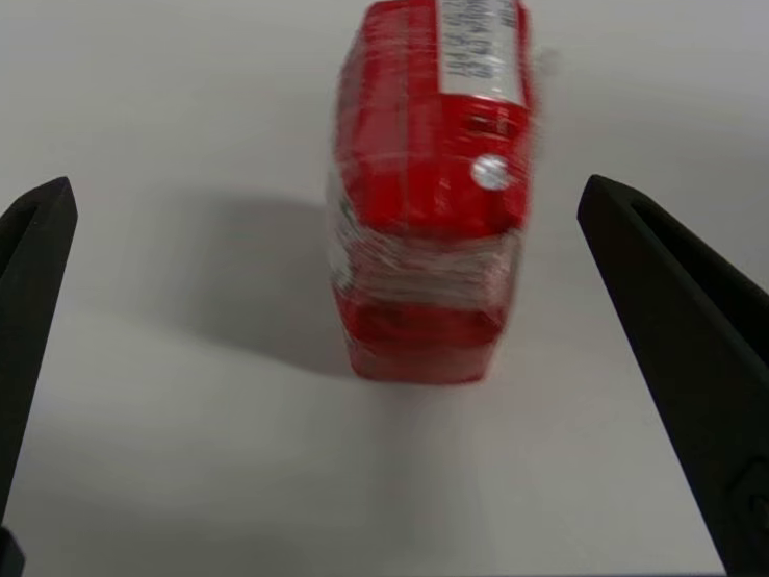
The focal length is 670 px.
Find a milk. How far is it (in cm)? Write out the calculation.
Location: (433, 189)
Opposite edges: (329, 179), (530, 191)
Apparent size = √((530 − 329)² + (191 − 179)²) = 201 px
True size ≈ 3.3 cm
Depth = focal length × true size / apparent size = 670 × 3.3 / 201 = 11.0 cm
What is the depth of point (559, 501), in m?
0.158
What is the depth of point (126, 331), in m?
0.198
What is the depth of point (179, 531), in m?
0.169
